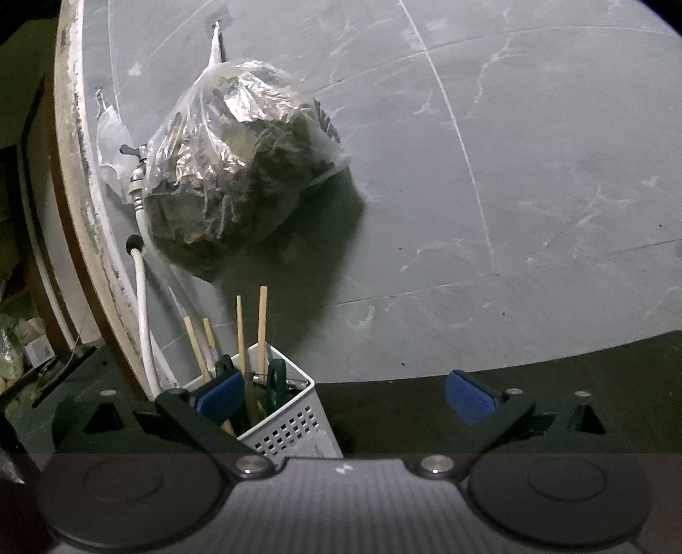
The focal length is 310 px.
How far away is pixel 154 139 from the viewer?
0.986 ft

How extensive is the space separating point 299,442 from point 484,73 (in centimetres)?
45.3

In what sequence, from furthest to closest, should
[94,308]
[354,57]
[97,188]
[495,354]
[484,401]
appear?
[94,308]
[97,188]
[495,354]
[354,57]
[484,401]

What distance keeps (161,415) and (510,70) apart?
0.439 m

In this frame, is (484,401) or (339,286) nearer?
(484,401)

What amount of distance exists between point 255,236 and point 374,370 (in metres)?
0.283

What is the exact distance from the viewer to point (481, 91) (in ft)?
0.964

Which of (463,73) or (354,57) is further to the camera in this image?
(354,57)

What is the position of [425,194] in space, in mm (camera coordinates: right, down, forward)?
(101, -127, 372)

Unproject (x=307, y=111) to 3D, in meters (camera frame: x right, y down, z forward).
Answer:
(-0.039, -0.196, 0.294)

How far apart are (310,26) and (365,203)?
28.0 centimetres

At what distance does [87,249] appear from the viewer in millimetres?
483

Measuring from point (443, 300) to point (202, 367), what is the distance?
0.311m

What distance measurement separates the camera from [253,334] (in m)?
0.575

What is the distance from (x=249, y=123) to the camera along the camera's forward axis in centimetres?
28.2

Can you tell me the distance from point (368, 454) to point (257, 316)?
31.6 cm

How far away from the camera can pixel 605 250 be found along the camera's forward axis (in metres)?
0.302

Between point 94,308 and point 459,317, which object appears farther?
point 94,308

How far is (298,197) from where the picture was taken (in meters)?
0.371

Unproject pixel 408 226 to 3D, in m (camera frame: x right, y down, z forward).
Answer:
(0.082, -0.091, 0.397)

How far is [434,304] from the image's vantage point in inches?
16.72

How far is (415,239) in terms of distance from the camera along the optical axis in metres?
0.399

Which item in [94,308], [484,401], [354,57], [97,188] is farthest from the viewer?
[94,308]
